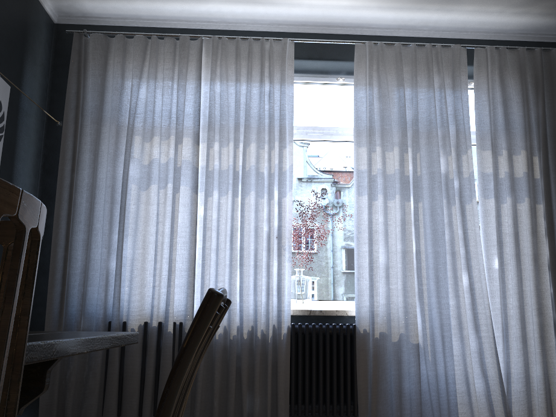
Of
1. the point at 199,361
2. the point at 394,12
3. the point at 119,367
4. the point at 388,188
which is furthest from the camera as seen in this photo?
the point at 394,12

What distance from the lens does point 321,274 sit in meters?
3.99

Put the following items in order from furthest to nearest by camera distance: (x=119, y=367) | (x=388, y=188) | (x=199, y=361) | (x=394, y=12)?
(x=394, y=12) > (x=388, y=188) > (x=119, y=367) > (x=199, y=361)

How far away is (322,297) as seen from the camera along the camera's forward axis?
3.95m

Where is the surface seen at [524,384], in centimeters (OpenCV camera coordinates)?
(164, 117, 350)

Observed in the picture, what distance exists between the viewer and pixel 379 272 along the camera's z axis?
3586 millimetres

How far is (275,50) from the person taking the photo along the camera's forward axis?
3.93m

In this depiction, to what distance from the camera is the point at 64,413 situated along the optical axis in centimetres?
339

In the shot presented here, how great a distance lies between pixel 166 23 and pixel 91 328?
2.31 meters

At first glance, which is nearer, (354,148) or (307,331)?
(307,331)

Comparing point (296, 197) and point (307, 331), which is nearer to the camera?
point (307, 331)

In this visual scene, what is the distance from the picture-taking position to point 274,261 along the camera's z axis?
362cm

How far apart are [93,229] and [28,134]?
78 centimetres

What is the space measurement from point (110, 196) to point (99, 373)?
3.81 feet

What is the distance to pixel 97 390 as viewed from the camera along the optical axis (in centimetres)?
339

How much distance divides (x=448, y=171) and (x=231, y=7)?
196 cm

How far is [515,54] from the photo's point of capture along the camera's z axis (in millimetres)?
3996

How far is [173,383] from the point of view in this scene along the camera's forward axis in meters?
0.85

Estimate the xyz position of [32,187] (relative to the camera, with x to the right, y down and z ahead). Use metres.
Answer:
(-1.70, -0.14, 3.72)

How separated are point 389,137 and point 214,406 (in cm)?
216

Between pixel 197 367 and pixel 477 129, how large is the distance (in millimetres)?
3352

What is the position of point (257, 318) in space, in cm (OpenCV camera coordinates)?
(-14, 72, 348)

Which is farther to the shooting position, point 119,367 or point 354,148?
point 354,148
